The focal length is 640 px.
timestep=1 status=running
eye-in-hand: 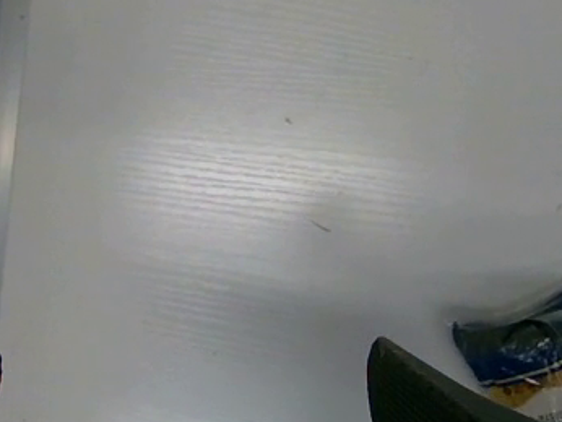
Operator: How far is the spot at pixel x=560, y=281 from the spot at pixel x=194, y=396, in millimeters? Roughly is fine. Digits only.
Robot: 199
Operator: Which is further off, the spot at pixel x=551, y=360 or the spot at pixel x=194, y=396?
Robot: spot at pixel x=194, y=396
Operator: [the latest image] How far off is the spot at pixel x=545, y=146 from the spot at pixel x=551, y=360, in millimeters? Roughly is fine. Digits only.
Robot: 106
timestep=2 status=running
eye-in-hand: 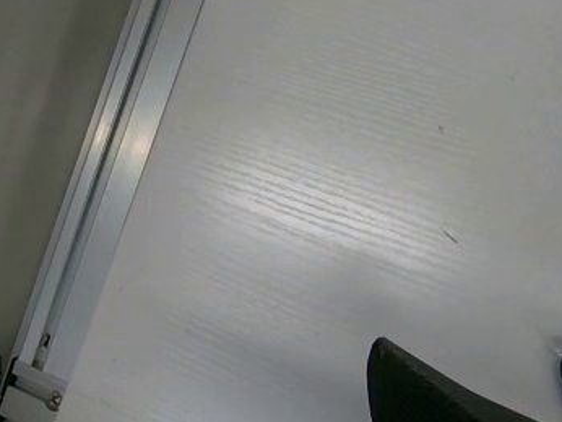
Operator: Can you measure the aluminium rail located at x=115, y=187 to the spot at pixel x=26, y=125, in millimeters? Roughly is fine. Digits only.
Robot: 73
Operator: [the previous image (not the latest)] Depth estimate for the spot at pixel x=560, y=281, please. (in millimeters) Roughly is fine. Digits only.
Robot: 334
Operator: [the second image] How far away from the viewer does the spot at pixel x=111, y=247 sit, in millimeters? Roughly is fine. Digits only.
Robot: 382
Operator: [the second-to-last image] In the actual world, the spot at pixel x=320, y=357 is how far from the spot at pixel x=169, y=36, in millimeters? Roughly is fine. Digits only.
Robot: 191
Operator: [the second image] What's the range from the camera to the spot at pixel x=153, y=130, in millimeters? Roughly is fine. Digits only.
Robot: 383
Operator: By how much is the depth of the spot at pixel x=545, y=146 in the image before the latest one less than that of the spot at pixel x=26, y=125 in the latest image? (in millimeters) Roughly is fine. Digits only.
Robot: 59
